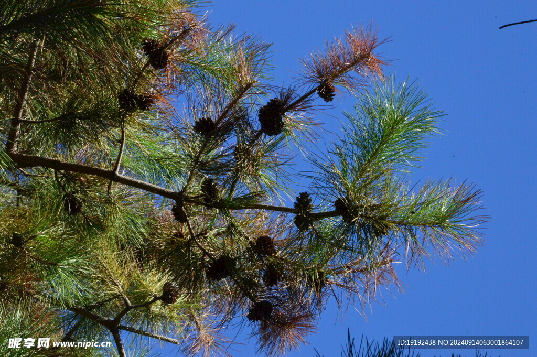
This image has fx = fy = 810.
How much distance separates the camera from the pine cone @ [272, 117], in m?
1.221 m

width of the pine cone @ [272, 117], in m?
0.038 m

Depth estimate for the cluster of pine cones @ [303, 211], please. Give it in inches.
48.1 in

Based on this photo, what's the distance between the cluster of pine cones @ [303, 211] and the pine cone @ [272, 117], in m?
0.151 m

